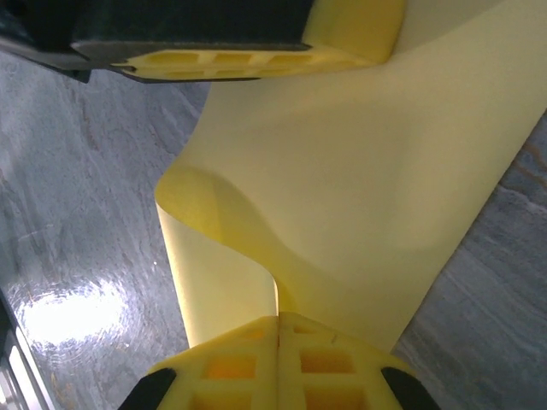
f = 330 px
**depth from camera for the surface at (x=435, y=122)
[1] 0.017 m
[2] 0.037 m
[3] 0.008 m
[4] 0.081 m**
[4] 0.081 m

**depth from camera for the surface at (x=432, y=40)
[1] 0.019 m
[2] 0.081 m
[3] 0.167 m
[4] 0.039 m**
[2] 0.081 m

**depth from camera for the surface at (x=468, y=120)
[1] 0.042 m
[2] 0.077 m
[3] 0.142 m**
[2] 0.077 m

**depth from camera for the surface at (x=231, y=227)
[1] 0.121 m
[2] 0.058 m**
[1] 0.121 m

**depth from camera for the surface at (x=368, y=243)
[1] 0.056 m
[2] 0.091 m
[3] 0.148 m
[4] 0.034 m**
[2] 0.091 m

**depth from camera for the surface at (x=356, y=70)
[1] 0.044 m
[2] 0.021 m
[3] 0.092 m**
[3] 0.092 m

